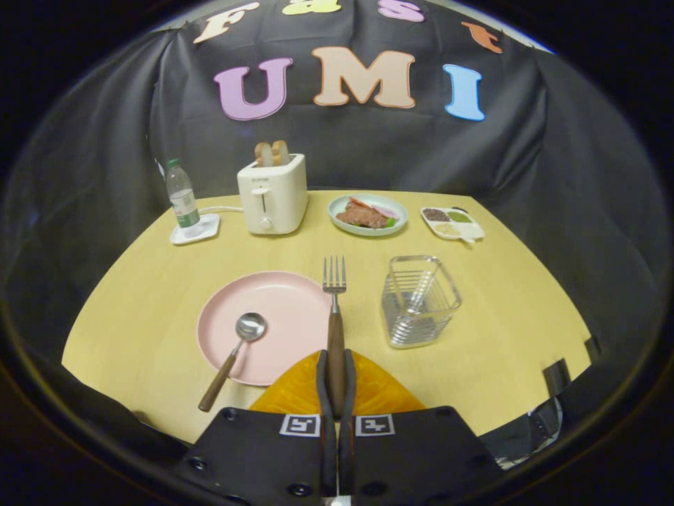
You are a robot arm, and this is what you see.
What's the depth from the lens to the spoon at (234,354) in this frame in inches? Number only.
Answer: 9.6
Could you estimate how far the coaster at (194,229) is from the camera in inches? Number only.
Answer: 20.3
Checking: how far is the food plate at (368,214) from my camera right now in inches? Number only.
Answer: 20.8
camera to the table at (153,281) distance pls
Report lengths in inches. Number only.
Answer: 15.1
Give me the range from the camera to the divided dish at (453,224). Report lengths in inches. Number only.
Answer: 21.6
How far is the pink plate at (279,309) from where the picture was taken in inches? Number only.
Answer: 13.4
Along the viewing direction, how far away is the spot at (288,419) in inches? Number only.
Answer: 2.3
